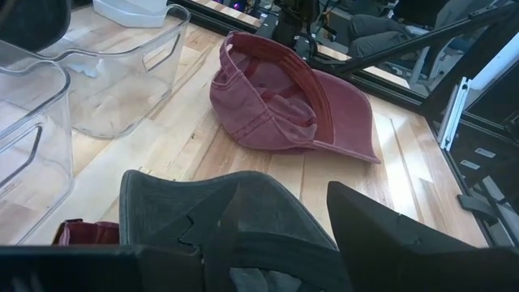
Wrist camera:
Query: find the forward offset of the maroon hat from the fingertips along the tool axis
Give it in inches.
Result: Estimated 13.1 inches.
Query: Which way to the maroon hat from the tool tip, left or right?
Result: The answer is right.
